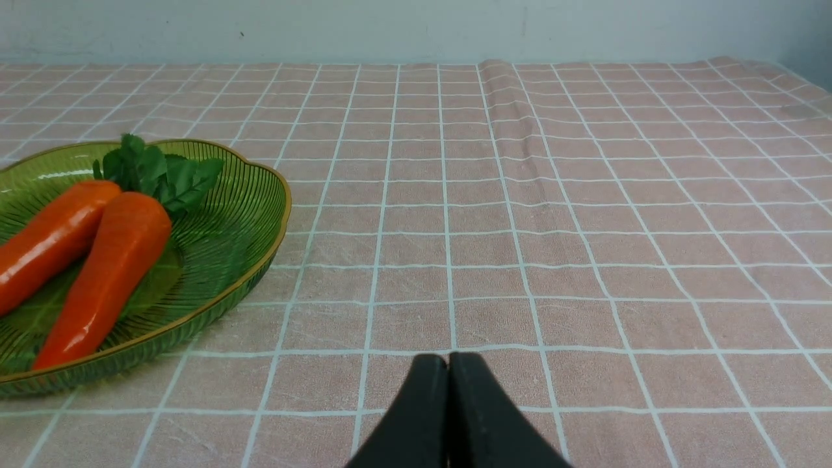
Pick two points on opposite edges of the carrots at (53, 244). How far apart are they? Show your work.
Real span ≈ 3.3 cm
Opposite edges: (33, 218), (69, 264)
Apparent span = √((69 - 33)² + (264 - 218)²) = 58 px
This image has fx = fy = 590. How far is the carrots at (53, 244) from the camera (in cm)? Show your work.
Distance = focal length × real span / apparent span = 590 × 3.3 / 58 = 33.6 cm
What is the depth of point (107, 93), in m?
0.628
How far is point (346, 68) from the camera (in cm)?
69.3
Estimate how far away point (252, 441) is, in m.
0.264
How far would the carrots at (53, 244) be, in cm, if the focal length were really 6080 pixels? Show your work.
Distance = focal length × real span / apparent span = 6080 × 3.3 / 58 = 345.9 cm
